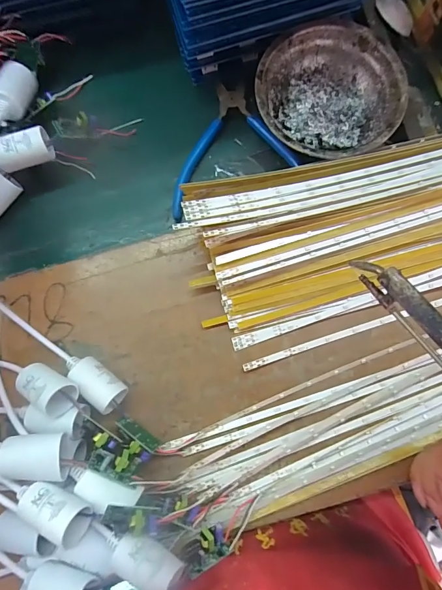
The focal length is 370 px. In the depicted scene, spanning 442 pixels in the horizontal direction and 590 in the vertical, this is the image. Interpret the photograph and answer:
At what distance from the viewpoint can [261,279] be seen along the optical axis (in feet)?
1.03

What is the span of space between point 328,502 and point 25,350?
0.29m

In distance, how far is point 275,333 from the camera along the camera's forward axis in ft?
1.05

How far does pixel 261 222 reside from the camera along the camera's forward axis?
284 mm

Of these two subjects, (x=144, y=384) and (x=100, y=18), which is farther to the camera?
(x=100, y=18)

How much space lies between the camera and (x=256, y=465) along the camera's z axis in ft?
0.98

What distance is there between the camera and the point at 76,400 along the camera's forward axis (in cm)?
29.3

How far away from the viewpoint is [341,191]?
0.29m

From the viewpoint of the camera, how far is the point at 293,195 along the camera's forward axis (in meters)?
0.29

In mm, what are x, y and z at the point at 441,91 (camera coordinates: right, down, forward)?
(210, -193, 350)

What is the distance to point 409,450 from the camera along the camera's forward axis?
11.87 inches

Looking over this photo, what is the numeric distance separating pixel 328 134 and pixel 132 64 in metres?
0.23

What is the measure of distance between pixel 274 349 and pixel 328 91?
0.807ft

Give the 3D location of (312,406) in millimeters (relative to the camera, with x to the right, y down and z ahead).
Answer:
(76, 93, 306)

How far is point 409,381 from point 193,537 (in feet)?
0.69

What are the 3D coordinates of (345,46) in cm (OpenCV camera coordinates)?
(11.4, -22.7, 33.7)

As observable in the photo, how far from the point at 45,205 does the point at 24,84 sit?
103mm

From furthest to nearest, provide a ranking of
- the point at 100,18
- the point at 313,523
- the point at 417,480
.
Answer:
the point at 100,18
the point at 313,523
the point at 417,480

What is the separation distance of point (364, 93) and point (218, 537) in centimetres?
40.3

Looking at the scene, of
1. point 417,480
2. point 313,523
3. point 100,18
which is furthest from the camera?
point 100,18

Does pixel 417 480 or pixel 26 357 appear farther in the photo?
pixel 26 357

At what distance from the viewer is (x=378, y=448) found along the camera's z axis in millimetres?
302
